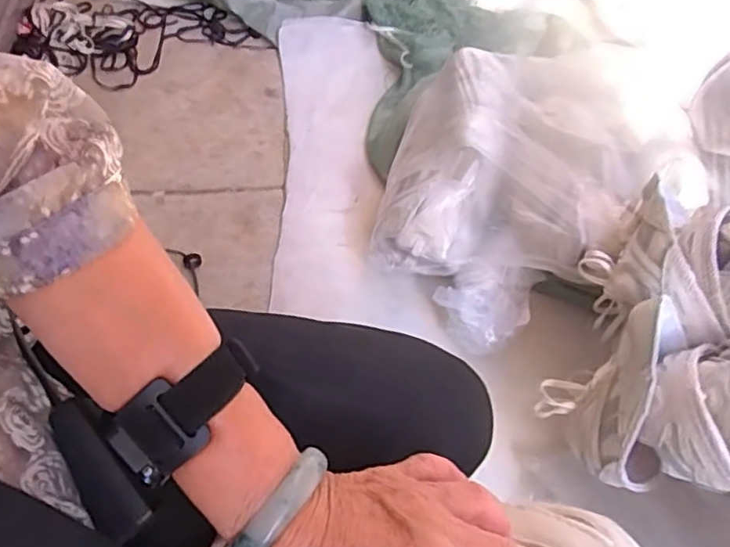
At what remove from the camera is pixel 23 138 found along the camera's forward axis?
22.7cm

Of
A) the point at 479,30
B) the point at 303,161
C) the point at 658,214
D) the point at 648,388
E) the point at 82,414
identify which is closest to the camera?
the point at 82,414

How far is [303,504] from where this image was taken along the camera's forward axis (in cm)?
27.0

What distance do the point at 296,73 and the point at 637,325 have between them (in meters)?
0.780

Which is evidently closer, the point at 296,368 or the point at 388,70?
the point at 296,368

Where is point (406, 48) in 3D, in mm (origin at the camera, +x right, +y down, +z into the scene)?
(73, -424, 1154)

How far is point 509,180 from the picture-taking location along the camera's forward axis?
2.720ft

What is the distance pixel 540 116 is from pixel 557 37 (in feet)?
1.301

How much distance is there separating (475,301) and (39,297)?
64.5 cm

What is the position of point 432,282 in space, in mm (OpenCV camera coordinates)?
(92, 11, 893)

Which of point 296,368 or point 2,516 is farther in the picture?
point 296,368

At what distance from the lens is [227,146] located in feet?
3.487

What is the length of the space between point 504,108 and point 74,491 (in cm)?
77.4

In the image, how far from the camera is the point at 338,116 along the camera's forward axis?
109.5 cm

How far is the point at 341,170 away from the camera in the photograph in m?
1.037

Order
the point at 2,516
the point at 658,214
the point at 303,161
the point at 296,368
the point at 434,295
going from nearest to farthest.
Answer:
the point at 2,516, the point at 296,368, the point at 658,214, the point at 434,295, the point at 303,161

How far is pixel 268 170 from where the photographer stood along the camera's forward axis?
3.419 ft

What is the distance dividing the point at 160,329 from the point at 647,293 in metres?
0.577

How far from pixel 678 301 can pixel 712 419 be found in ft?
0.407

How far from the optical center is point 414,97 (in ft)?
3.437

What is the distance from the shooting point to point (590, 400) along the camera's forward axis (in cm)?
69.9

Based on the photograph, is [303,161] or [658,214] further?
[303,161]

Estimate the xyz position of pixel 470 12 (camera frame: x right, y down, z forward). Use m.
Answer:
(0.199, -0.509, 1.205)
